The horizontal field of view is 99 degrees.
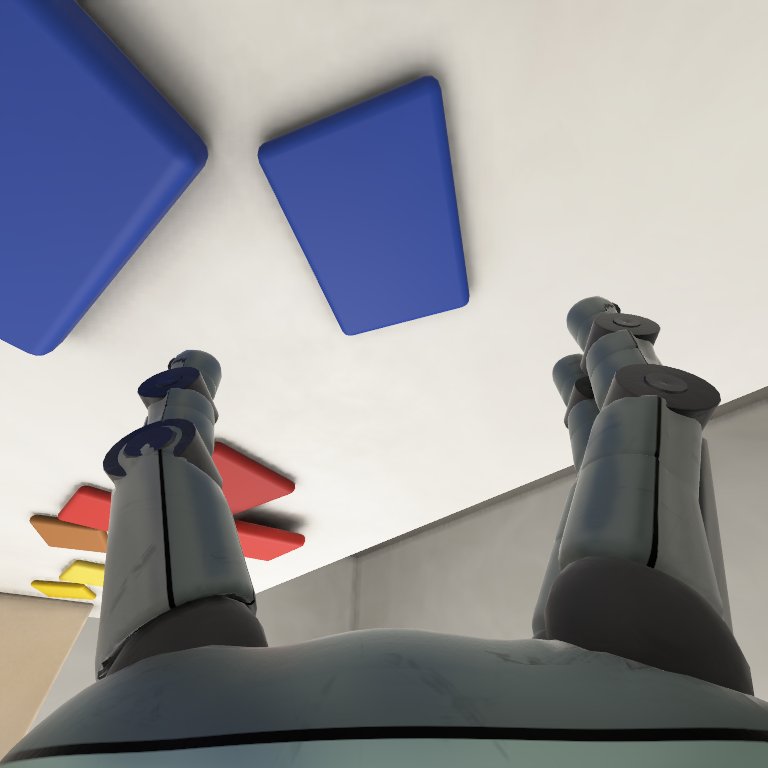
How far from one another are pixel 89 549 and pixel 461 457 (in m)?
0.702

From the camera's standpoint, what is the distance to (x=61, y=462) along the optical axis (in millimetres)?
410

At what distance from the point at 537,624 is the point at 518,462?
38.5cm

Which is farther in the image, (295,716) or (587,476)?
(587,476)

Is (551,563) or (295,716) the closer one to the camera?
(295,716)

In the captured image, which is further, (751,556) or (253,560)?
(751,556)

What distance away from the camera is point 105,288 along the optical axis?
0.746ft

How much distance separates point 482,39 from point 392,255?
4.09 inches

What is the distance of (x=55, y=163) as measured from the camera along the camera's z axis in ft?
0.519

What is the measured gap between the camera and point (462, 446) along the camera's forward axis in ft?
1.268

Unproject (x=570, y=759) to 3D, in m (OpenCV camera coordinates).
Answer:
(0.013, 0.027, 0.023)

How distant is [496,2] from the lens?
142 millimetres

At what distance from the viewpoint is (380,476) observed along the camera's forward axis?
1.434 feet

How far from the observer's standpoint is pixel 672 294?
0.243 metres

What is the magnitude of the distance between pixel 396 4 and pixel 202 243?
0.534 ft

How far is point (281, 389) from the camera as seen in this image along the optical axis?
31.6 cm

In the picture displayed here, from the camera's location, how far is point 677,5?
142 mm

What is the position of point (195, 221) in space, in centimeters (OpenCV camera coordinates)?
(-11.9, -10.3, 20.6)

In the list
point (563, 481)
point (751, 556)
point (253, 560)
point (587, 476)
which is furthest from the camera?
point (563, 481)

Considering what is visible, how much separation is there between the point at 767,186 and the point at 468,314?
184mm

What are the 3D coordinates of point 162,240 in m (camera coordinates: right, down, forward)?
(-0.146, -0.095, 0.214)

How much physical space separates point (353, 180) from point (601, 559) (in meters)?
0.196

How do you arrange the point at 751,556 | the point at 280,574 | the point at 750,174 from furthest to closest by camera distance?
1. the point at 751,556
2. the point at 280,574
3. the point at 750,174
